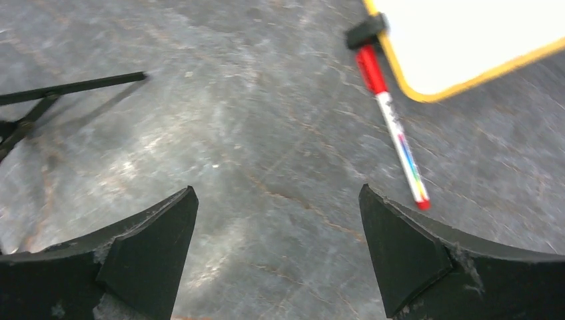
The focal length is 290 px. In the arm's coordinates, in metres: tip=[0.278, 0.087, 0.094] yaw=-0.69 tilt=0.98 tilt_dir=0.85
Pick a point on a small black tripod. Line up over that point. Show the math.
Small black tripod: at (14, 129)
Where the gripper would land: (273, 191)
Error right in the image ≈ -0.204 m
Error up in the image ≈ 0.048 m
Image right, in the arm's axes = (cos(yaw), sin(yaw)) = (cos(-0.69), sin(-0.69)) = (0.771, -0.637)
Image up, in the arm's axes = (-sin(yaw), cos(yaw)) = (0.637, 0.771)
Move = error right * image right + error up * image up = -0.204 * (0.771, -0.637) + 0.048 * (0.637, 0.771) = (-0.127, 0.167) m
Target = tip + move = (0.278, 0.087) + (-0.127, 0.167) = (0.151, 0.254) m
Length of the move = sqrt((-0.127)^2 + 0.167^2) = 0.210 m
Lined up before moving (within 0.02 m)? 0.210 >= 0.02, so no
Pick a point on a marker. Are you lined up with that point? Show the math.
Marker: at (366, 58)
Where the gripper would land: (273, 191)
Error right in the image ≈ 0.075 m
Error up in the image ≈ 0.109 m
Image right, in the arm's axes = (cos(yaw), sin(yaw)) = (cos(-0.69), sin(-0.69)) = (0.771, -0.637)
Image up, in the arm's axes = (-sin(yaw), cos(yaw)) = (0.637, 0.771)
Move = error right * image right + error up * image up = 0.075 * (0.771, -0.637) + 0.109 * (0.637, 0.771) = (0.127, 0.036) m
Target = tip + move = (0.278, 0.087) + (0.127, 0.036) = (0.405, 0.123) m
Length of the move = sqrt(0.127^2 + 0.036^2) = 0.132 m
Lined up (within 0.02 m)? 0.132 >= 0.02, so no
